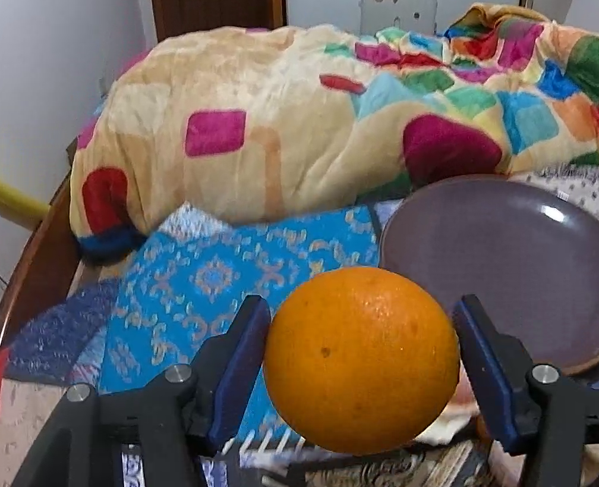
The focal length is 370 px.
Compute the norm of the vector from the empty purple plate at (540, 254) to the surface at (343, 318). About 21.8 centimetres
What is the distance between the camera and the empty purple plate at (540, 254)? About 23.5 centimetres
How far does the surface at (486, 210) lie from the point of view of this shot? About 27.2 centimetres
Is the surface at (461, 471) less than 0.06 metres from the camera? No
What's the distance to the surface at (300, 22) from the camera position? About 173.2 centimetres
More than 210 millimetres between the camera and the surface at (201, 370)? No
